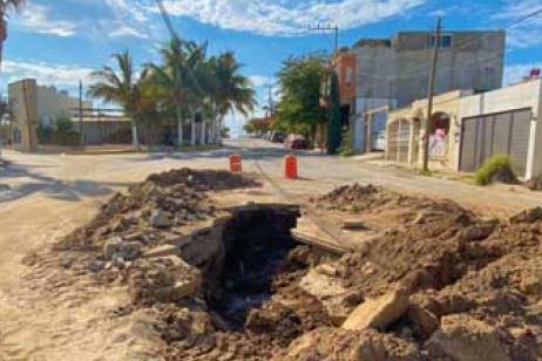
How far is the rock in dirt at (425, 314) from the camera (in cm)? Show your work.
Opposite edges: (412, 296), (432, 335)
Real size ~ 27.8 cm
Size in pixels = sqrt((432 - 412)**2 + (335 - 296)**2) = 44 px
Focal length ~ 470 px
Distance = focal length * real size / size in pixels = 470 * 27.8 / 44 = 297.0 cm
